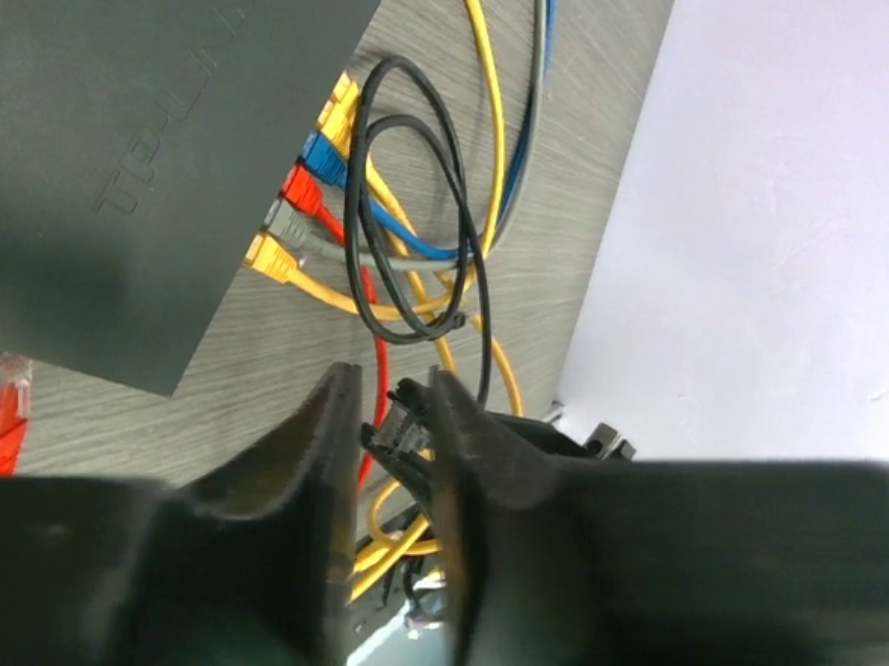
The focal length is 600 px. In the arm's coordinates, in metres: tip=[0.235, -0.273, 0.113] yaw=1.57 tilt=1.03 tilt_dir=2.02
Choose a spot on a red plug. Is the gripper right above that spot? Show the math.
Red plug: at (0, 420)
Spot straight below the gripper: (198, 303)
Offset right in the image: about -0.056 m
Offset up in the image: about -0.014 m
Image right, in the arm's axes = (cos(yaw), sin(yaw)) = (cos(1.57), sin(1.57)) = (0.001, 1.000)
Image up, in the arm's axes = (-sin(yaw), cos(yaw)) = (-1.000, 0.001)
Move = offset right * image right + offset up * image up = -0.056 * (0.001, 1.000) + (-0.014) * (-1.000, 0.001) = (0.014, -0.056) m
Target = tip + move = (0.235, -0.273) + (0.014, -0.056) = (0.249, -0.329) m
Distance to move = sqrt(0.014^2 + (-0.056)^2) = 0.058 m
Lined up (within 0.02 m)? 0.058 >= 0.02, so no
